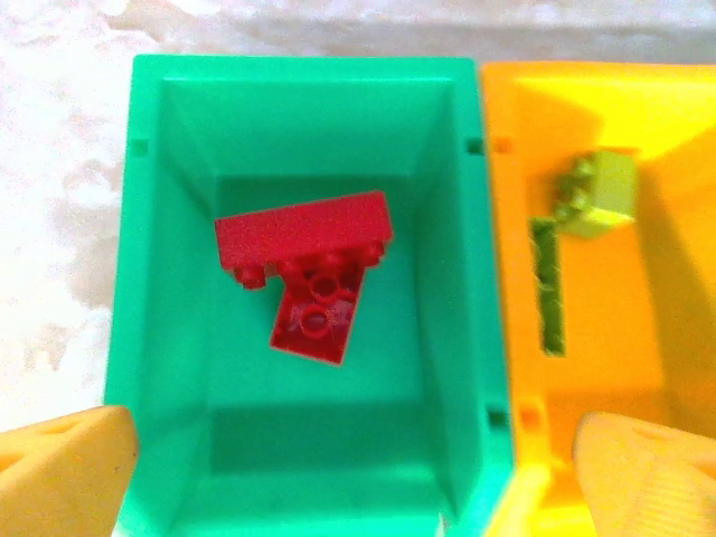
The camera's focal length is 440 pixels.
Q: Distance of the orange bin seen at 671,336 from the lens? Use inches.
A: 8.3 in
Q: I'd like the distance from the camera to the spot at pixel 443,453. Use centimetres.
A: 17.2 cm
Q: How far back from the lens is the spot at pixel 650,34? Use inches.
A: 10.2 in
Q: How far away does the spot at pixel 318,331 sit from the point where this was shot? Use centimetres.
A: 18.8 cm
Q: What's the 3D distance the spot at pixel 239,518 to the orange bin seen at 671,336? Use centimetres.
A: 20.9 cm
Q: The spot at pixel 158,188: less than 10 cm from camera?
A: nope
